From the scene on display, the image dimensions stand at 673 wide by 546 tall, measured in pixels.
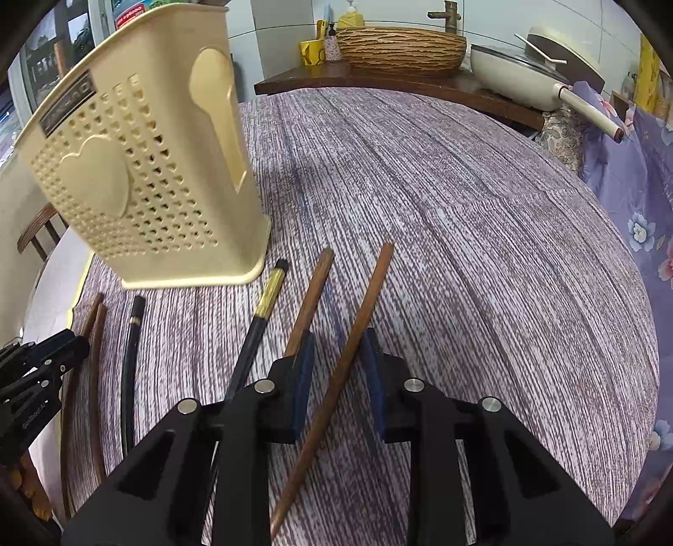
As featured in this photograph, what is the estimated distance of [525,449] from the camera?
42 mm

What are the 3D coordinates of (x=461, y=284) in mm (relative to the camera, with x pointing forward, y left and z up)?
(143, -75, -8)

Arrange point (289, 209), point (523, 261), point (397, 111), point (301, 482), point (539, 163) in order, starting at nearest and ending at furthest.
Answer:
point (301, 482), point (523, 261), point (289, 209), point (539, 163), point (397, 111)

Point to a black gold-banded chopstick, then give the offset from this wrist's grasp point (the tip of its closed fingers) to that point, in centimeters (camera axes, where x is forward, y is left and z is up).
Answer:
[261,319], offset (0.4, 4.2, 1.1)

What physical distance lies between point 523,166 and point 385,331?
0.870 feet

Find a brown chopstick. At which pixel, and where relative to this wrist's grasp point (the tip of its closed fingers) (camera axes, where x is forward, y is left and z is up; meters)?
(311, 298), offset (0.014, 0.015, 0.021)

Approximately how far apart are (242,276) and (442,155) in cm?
22.3

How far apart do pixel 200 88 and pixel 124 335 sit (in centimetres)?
16.6

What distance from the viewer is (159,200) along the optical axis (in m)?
0.10

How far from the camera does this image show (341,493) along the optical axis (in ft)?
0.27

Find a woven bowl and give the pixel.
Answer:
[400, 46]

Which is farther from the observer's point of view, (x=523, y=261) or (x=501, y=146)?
(x=501, y=146)

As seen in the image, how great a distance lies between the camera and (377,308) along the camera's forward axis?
0.14 m

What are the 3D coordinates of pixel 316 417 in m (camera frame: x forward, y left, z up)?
(0.106, 0.010, -0.067)

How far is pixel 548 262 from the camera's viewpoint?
5.79 inches

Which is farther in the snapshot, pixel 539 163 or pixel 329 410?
pixel 539 163

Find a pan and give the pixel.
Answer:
(521,72)

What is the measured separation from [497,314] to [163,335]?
0.671ft

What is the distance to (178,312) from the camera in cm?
14.3

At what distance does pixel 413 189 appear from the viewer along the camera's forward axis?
0.20 meters

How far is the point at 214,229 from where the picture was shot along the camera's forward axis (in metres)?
0.12
